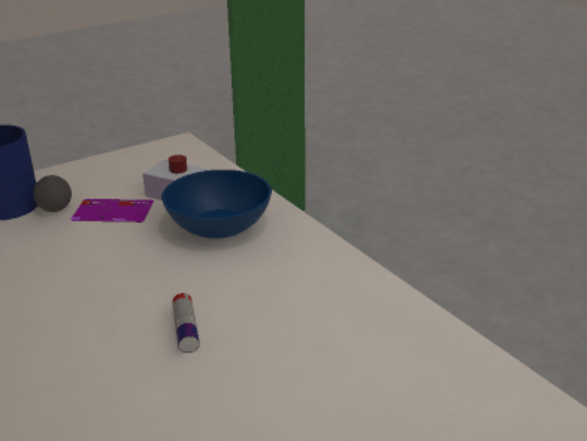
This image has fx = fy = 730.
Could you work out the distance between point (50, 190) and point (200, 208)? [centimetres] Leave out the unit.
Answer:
17.1
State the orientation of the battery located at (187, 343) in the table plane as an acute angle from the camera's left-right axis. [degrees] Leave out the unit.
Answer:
77
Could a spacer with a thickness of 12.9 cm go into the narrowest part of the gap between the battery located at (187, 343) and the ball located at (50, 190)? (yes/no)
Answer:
yes
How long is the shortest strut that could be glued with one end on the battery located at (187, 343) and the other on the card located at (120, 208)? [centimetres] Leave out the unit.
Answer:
17.9
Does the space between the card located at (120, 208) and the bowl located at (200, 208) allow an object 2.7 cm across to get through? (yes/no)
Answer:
yes
